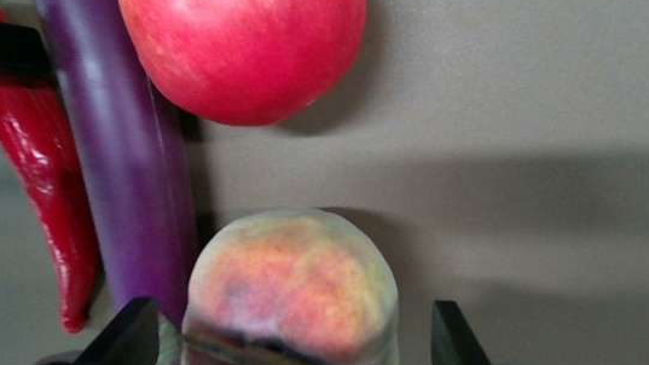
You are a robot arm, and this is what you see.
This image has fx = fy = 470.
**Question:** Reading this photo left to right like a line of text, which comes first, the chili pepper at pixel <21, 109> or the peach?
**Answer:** the chili pepper

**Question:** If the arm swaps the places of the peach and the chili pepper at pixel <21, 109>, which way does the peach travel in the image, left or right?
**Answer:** left

